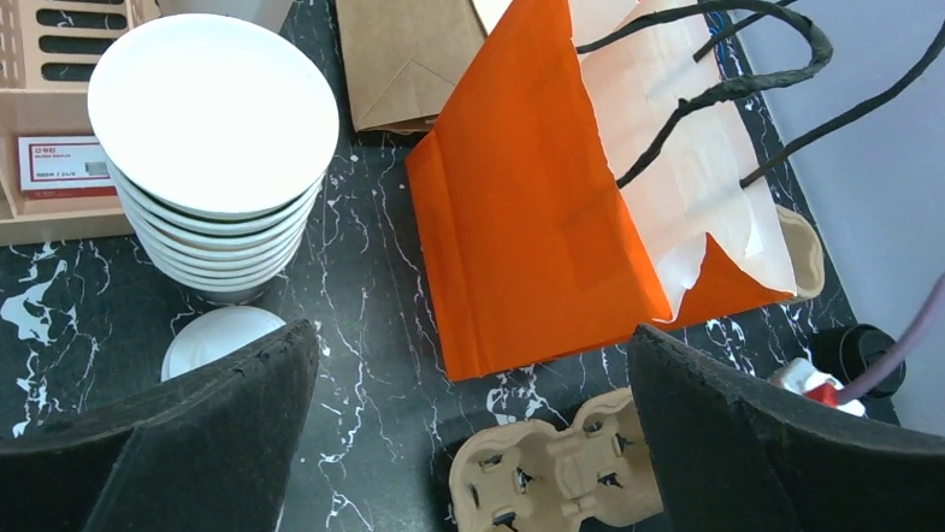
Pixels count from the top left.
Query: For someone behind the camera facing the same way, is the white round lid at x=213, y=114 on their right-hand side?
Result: No.
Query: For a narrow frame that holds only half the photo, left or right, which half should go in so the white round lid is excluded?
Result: Right.
